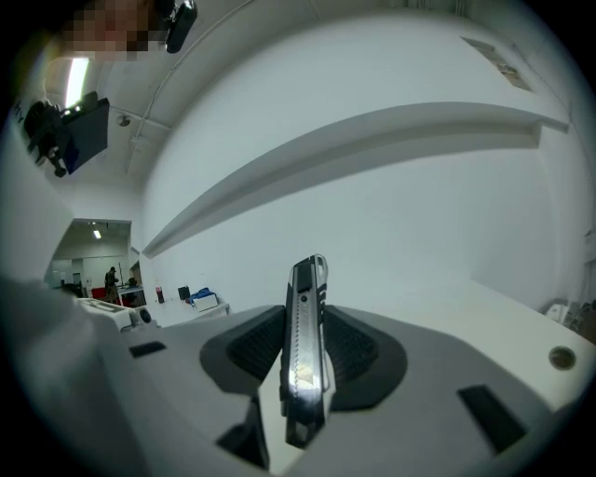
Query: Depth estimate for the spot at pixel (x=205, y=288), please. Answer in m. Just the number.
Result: 1.087
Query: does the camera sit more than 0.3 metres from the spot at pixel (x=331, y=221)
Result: Yes.
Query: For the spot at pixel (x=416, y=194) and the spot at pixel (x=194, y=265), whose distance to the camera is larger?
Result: spot at pixel (x=194, y=265)
